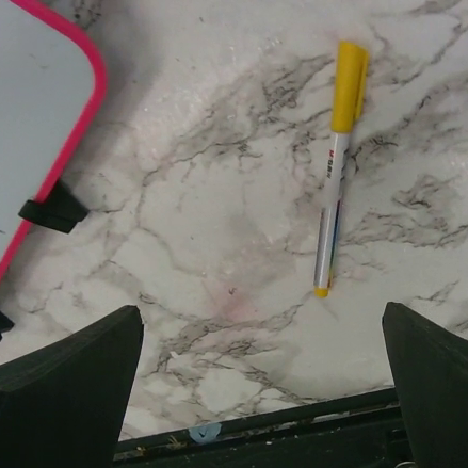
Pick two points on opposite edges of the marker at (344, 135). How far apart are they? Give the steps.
Physical size ≈ 13.8 cm
Endpoints: (329, 290), (354, 43)
Size in pixels = √((354 - 329)² + (290 - 43)²) = 248 px
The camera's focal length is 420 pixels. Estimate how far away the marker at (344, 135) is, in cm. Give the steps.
Depth = focal length · physical size / size in pixels = 420 · 13.8 / 248 = 23.4 cm
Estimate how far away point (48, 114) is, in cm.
21.7
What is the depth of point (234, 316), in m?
0.29
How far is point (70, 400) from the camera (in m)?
0.09
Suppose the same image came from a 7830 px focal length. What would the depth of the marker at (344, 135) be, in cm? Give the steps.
Depth = focal length · physical size / size in pixels = 7830 · 13.8 / 248 = 435.7 cm
